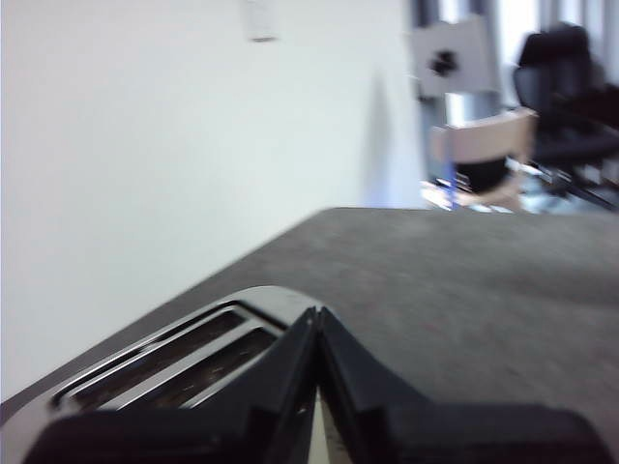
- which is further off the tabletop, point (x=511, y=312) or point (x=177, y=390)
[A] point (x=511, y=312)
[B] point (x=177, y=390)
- [B]
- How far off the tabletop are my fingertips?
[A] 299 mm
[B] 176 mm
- [A]
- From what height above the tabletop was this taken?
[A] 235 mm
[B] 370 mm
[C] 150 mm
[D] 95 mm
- [B]
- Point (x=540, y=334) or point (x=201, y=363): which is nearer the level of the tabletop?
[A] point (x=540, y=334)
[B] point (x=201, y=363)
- [A]
